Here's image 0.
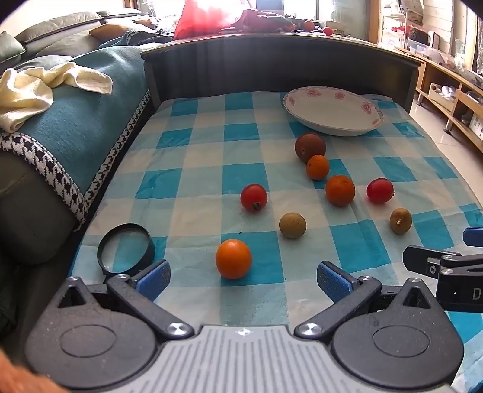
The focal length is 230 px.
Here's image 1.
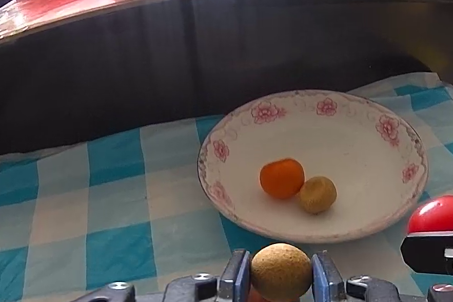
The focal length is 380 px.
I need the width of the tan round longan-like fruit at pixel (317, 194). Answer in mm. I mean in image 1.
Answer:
Somewhere near 26 millimeters.
